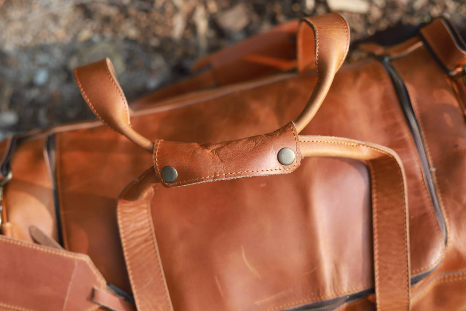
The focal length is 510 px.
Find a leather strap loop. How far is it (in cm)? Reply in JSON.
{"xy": [320, 57], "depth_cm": 47.1}
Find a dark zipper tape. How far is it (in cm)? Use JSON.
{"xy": [53, 178], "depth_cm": 54.1}
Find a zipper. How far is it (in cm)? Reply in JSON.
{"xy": [420, 148], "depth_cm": 52.2}
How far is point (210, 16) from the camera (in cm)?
74.2
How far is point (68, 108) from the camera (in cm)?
72.8
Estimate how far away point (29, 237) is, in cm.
52.6
